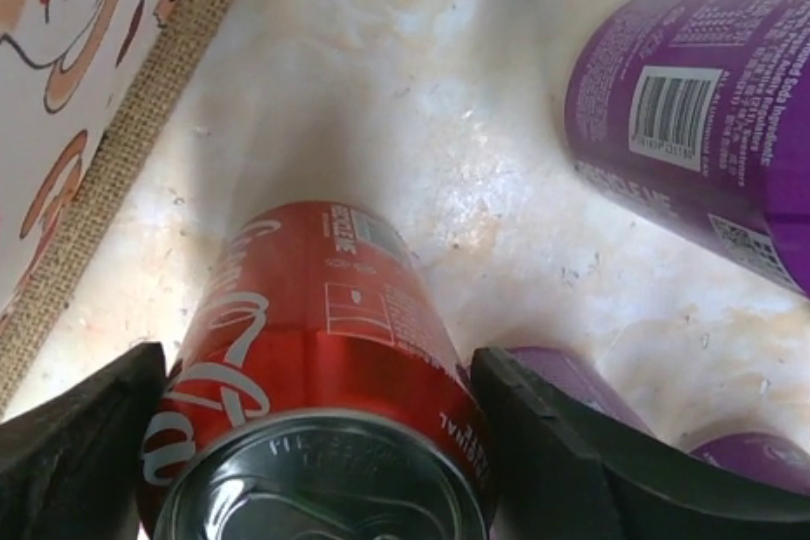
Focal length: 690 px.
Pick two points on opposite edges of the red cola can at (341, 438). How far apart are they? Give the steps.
Physical size ≈ 5.6 cm
Endpoints: (147, 438), (488, 438)
Size in pixels = 488 - 147 = 341 px
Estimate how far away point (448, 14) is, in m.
0.194
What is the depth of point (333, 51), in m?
0.195
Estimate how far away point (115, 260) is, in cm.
21.0
